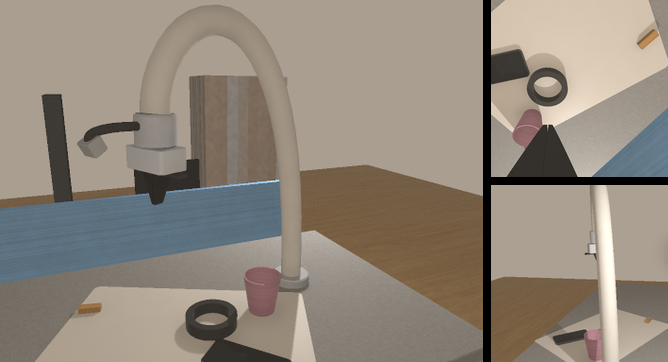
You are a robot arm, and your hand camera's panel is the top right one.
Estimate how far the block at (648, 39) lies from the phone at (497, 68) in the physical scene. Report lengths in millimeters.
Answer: 365 millimeters
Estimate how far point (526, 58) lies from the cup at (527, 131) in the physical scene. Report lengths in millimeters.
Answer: 214 millimeters
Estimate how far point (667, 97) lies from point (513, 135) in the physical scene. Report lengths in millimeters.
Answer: 446 millimeters
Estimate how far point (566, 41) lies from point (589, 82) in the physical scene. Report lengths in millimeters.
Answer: 129 millimeters
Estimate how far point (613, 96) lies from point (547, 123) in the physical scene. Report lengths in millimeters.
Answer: 220 millimeters
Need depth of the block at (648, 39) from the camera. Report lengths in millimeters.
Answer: 379 millimeters
